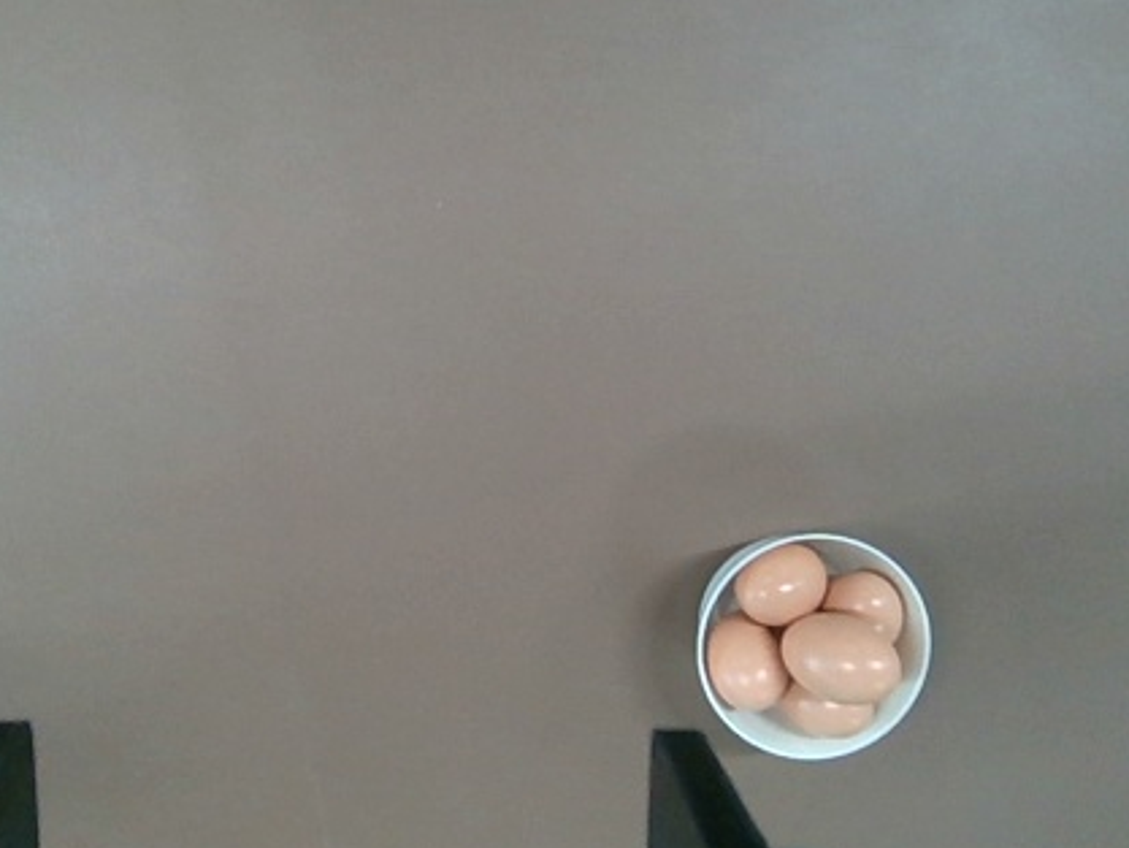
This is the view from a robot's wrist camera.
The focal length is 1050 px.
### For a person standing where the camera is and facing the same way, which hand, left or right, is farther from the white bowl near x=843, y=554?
left

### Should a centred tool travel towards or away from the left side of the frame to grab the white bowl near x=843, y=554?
away from

